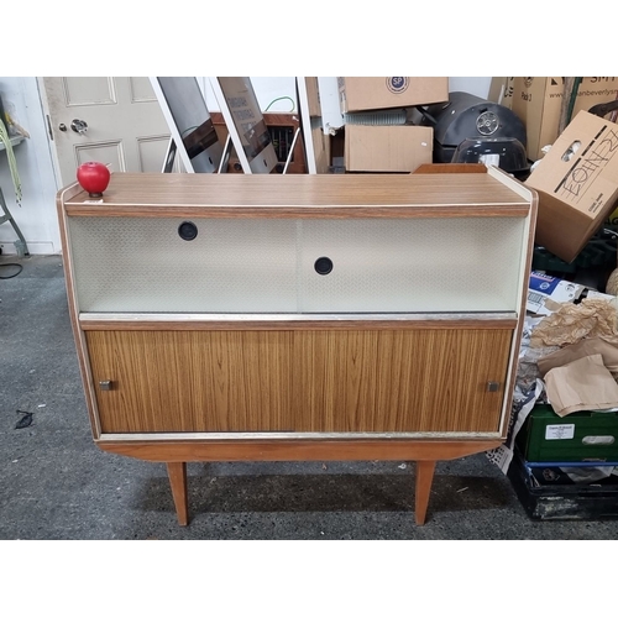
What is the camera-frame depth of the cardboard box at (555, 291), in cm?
206.4
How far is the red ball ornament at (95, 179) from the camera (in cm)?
120.6
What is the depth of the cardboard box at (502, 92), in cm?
314.8
